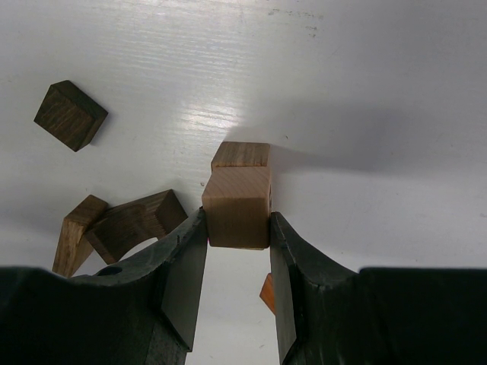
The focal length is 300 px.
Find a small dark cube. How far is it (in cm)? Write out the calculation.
Location: (68, 113)
Opposite edges: (54, 135), (85, 94)
Size in pixels = √((85 − 54)² + (135 − 94)²) = 51 px
Physical size ≈ 3.2 cm
Depth = focal length × physical size / size in pixels = 300 × 3.2 / 51 = 18.8 cm
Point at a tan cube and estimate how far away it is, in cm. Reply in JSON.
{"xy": [236, 199], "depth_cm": 13.1}
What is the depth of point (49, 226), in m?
0.240
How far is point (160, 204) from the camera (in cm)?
19.0
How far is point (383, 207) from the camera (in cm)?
19.2
